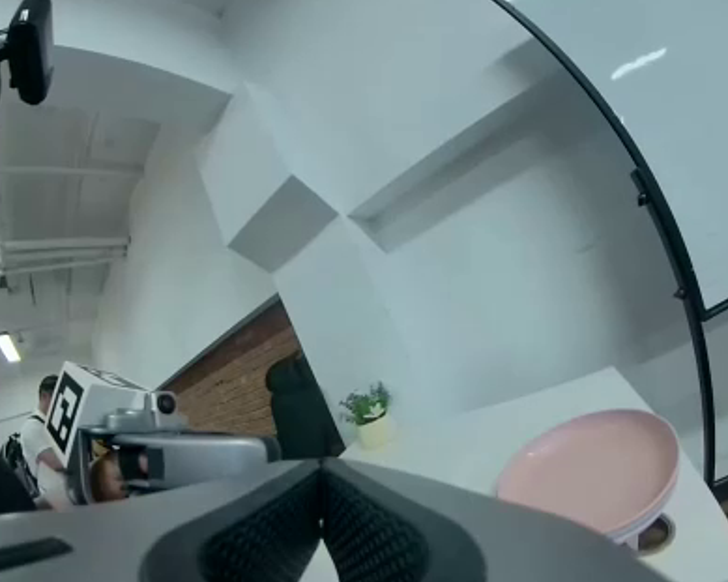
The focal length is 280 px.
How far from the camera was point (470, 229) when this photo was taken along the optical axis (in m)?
0.911

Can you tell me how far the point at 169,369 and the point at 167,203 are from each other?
129.7cm

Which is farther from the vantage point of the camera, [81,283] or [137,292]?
[81,283]

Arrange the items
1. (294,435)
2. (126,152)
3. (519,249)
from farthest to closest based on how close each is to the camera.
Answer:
(126,152) > (294,435) > (519,249)

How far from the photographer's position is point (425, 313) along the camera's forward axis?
3.296 ft

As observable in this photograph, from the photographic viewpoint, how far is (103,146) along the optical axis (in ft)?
4.875

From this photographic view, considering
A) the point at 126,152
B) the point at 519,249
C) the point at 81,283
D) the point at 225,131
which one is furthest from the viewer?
the point at 81,283

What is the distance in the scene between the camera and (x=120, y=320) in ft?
8.163

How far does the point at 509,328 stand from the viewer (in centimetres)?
86.9

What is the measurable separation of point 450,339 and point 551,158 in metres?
0.663

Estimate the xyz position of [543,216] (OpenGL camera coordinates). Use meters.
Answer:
(0.543, 0.233, -0.799)

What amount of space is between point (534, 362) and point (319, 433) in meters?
0.816

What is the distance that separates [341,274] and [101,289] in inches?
148.47

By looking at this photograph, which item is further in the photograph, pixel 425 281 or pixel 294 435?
pixel 294 435

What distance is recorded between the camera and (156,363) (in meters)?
2.047

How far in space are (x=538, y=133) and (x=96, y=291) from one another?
4.459 meters

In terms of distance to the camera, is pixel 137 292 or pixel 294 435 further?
pixel 137 292

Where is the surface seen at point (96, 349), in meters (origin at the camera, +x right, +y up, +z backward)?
(-4.499, -0.873, -3.515)

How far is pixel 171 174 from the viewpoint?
1.630 meters

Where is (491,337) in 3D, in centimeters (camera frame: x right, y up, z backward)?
(42.1, -14.7, -89.9)

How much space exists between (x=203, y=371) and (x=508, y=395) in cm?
197.5

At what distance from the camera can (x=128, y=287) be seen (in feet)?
7.296

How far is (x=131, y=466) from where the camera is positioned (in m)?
0.124
